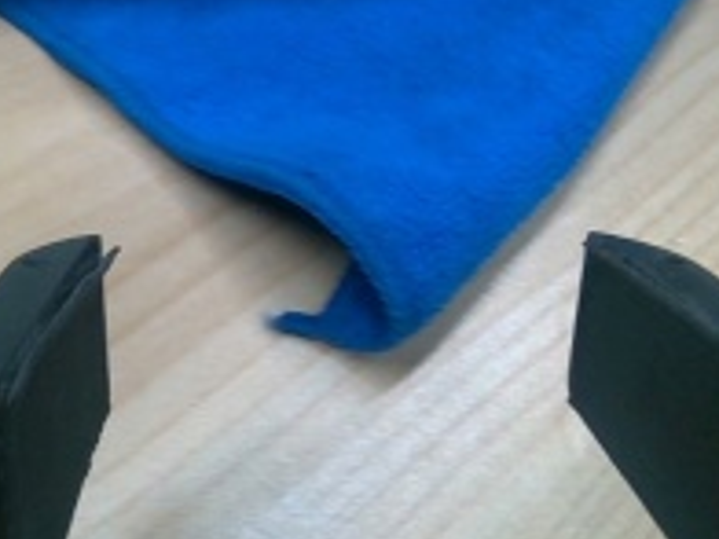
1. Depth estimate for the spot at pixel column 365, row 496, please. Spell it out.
Fourteen centimetres
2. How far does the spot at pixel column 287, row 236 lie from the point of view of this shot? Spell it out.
Seventeen centimetres
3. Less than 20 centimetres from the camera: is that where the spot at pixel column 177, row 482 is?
Yes
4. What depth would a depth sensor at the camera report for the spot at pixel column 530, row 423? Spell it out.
Fifteen centimetres
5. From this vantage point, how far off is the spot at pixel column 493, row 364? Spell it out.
Fifteen centimetres
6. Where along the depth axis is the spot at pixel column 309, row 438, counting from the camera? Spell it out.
Fourteen centimetres
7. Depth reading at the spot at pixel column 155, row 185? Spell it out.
Seventeen centimetres
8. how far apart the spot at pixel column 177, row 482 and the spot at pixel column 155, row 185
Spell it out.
Seven centimetres
